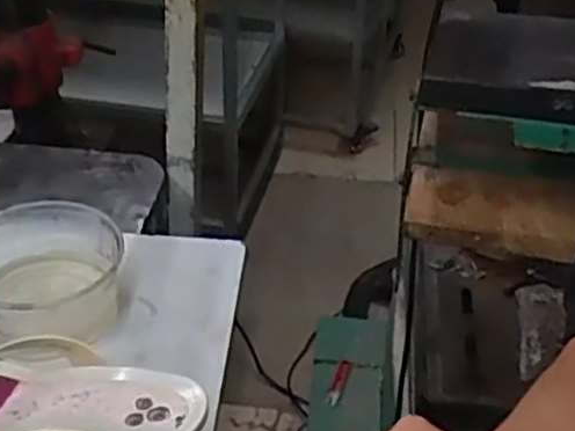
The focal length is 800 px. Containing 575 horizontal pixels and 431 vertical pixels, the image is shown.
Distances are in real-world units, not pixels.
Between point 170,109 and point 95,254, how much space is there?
0.202m

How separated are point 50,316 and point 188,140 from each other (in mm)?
289

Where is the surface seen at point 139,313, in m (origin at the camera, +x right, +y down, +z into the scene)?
(-0.113, 0.074, 0.619)

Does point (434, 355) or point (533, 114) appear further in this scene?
point (434, 355)

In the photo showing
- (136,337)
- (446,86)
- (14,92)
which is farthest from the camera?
(14,92)

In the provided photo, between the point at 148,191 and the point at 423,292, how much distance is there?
0.408 m

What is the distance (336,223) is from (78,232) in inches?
54.85

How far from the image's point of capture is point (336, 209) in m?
2.032

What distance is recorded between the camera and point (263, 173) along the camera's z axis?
2.071 m

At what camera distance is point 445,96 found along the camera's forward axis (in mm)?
545

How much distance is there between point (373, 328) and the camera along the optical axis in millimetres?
1454

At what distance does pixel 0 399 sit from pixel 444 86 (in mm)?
363

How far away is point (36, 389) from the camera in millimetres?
534

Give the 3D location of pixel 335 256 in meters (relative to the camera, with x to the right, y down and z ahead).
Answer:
(0.115, 0.097, 1.931)

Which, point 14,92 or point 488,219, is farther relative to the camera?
point 14,92

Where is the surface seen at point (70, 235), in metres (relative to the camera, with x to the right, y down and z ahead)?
(-0.173, 0.016, 0.636)

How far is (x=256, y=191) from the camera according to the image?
197.9 cm

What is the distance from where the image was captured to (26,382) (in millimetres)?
541

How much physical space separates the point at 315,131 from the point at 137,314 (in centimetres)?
160.4

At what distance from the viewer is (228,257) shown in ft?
2.245

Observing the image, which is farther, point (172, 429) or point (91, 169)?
point (91, 169)

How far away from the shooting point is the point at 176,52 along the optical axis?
73.9cm

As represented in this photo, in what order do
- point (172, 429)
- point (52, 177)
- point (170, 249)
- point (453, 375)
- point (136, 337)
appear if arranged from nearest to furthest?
1. point (172, 429)
2. point (136, 337)
3. point (170, 249)
4. point (52, 177)
5. point (453, 375)
